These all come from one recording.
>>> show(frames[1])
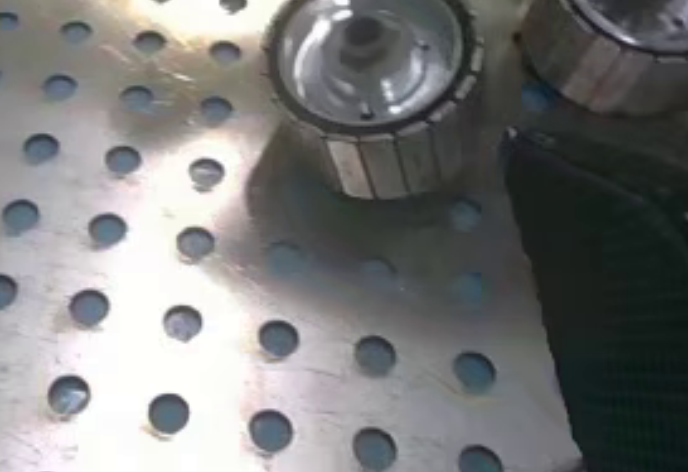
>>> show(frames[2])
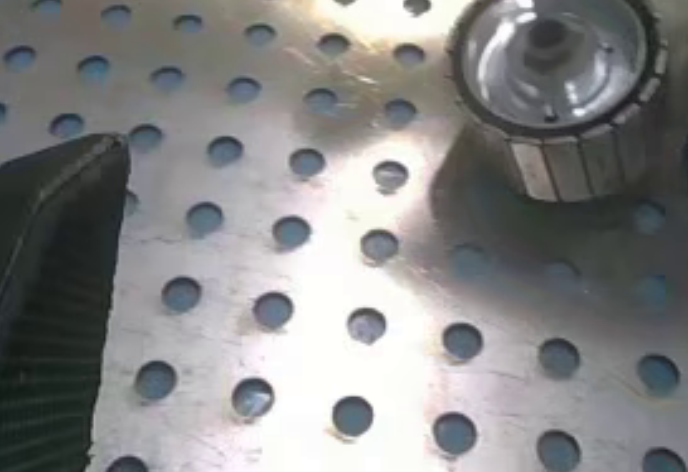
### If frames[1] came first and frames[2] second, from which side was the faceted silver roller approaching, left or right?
left

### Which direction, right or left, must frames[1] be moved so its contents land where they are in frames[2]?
right

